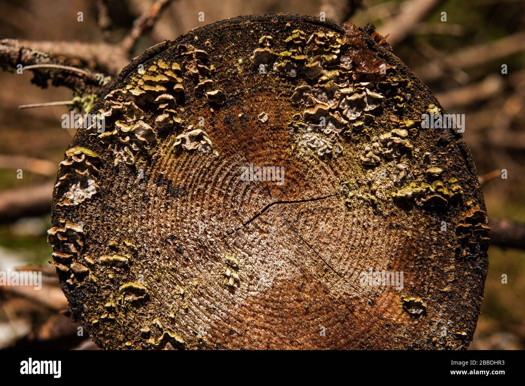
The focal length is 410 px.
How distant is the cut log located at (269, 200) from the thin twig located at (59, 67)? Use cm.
roughly 17.1 cm
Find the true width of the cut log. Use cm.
roughly 23.8 cm
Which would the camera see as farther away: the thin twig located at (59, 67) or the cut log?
the thin twig
